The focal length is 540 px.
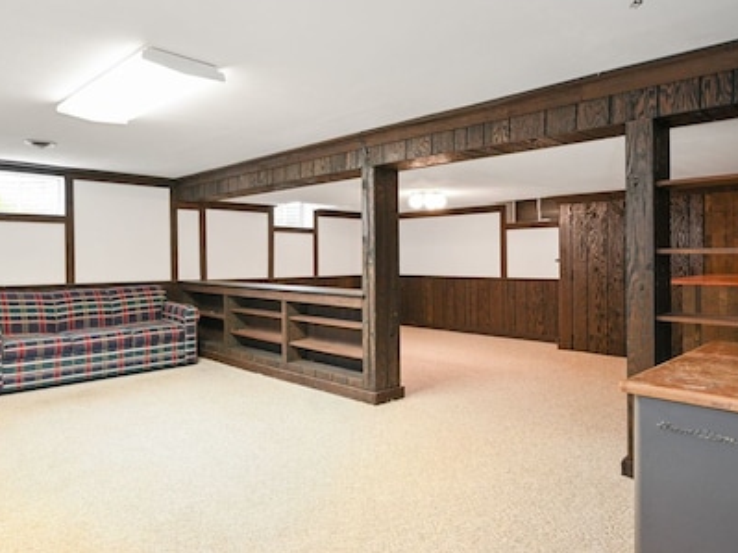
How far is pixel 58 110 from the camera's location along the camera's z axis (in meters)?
2.99

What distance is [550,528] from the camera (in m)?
2.40

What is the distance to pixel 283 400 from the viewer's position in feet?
14.1

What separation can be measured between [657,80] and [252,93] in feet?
6.78

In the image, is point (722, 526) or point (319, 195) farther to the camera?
point (319, 195)

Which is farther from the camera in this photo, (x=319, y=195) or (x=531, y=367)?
(x=319, y=195)

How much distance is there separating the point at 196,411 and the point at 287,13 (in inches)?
115

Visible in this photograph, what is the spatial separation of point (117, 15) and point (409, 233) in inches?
302

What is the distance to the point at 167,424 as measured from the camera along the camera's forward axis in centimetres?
362

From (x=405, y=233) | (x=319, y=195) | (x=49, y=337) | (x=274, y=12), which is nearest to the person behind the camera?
(x=274, y=12)

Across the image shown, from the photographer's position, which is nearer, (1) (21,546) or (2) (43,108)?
(1) (21,546)

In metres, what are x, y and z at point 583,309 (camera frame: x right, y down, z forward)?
(2.52, 0.38, 6.81)

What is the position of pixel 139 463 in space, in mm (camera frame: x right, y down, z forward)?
(-1278, 1031, 2944)

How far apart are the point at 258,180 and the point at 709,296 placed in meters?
4.03

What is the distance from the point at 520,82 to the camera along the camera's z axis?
2979 mm

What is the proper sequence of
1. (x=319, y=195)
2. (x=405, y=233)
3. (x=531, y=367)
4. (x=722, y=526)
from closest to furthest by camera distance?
(x=722, y=526), (x=531, y=367), (x=319, y=195), (x=405, y=233)

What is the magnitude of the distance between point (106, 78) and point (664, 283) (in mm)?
2976

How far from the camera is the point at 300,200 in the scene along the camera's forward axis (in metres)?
7.71

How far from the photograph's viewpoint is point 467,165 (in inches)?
199

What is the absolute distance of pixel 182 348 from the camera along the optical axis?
18.0 ft

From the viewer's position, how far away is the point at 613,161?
489 centimetres

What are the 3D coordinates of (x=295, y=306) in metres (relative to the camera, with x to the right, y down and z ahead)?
(-0.73, 0.28, 5.17)

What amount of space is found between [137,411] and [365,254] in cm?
206
